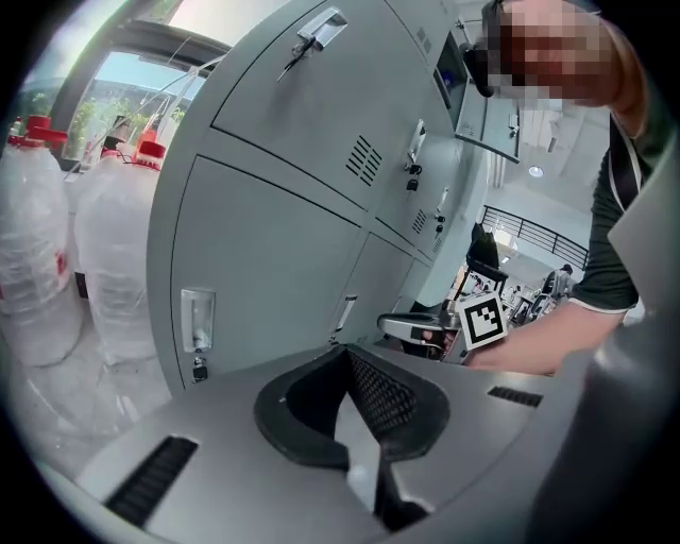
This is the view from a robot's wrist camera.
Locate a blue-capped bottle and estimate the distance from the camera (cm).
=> I can't tell, because I don't see any blue-capped bottle.
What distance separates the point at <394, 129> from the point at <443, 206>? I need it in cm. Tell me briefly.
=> Around 42.2cm.
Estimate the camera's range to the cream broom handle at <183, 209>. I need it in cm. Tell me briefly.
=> There isn't a cream broom handle in this view.
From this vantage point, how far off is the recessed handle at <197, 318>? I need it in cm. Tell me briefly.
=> Its depth is about 16.2cm.
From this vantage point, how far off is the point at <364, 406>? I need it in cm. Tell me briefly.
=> Close to 8.2cm.
